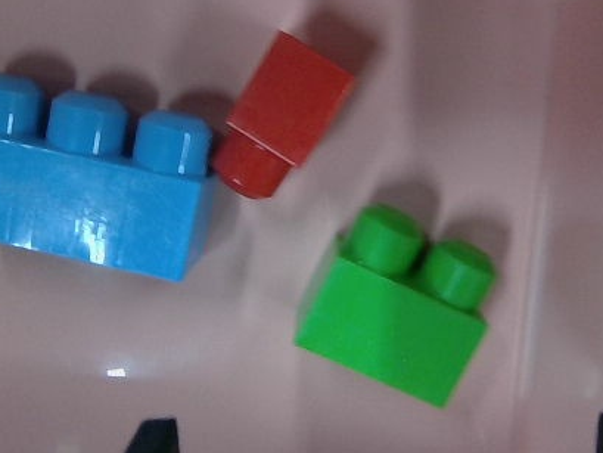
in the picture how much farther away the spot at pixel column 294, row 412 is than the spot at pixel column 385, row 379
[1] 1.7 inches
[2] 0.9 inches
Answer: 1
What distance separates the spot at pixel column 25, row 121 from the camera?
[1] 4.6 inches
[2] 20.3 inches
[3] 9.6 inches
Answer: 3
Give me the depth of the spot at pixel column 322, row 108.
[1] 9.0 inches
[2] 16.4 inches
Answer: 1
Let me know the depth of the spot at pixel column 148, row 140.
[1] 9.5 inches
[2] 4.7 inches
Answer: 1
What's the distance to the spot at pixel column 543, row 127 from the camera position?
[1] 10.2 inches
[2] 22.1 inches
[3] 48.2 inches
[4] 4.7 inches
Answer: 1
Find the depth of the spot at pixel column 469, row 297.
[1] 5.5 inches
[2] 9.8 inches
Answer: 2
